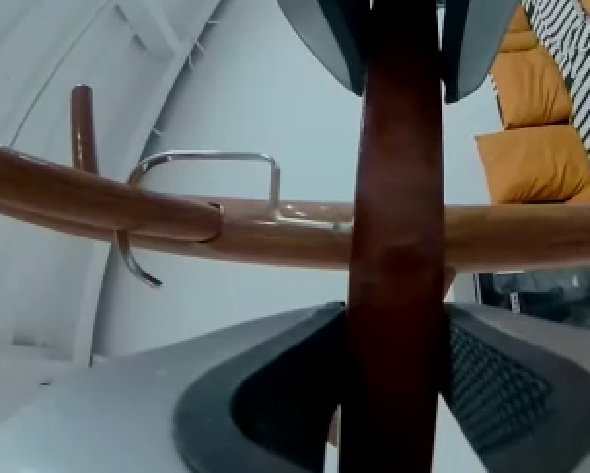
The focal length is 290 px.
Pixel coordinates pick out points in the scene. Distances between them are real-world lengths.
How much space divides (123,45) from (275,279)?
64.96 inches

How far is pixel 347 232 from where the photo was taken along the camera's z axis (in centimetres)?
12.2

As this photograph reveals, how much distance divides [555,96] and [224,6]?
2.538 meters

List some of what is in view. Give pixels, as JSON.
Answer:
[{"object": "dark brown wooden clothes hanger", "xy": [398, 187]}]

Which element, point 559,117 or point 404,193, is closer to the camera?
point 404,193

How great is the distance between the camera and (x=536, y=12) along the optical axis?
0.953 meters

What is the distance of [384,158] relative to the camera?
0.093m

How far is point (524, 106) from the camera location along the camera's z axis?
40.40 inches

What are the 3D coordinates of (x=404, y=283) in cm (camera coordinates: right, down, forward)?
(3.3, 1.5, 8.8)

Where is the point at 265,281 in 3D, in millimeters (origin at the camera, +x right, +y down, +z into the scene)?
(-131, 199, 1375)

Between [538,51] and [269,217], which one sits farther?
[538,51]

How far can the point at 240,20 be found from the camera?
6.315ft

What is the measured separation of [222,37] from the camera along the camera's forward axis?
1.904m

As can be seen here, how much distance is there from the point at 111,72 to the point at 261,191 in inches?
46.40

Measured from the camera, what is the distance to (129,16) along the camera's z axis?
1.464m

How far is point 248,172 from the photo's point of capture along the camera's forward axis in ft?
5.051

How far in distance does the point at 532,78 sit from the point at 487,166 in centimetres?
55.8

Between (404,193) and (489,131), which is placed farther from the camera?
(489,131)
